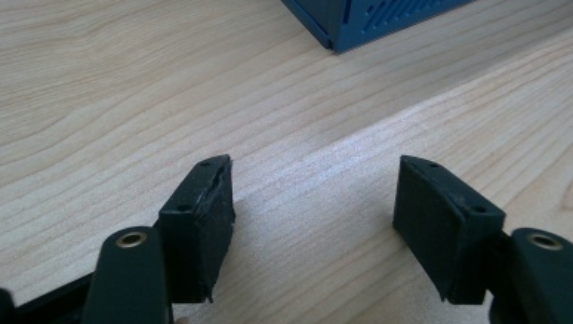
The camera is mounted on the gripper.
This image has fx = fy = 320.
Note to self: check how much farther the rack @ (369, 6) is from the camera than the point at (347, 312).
4 cm

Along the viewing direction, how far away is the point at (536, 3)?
17 cm

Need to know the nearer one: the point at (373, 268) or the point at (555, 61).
the point at (373, 268)

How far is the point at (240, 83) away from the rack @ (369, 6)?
6 cm

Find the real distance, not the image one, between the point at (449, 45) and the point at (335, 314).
13 cm

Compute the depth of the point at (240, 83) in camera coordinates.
14 cm

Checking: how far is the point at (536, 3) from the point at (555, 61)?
4 cm

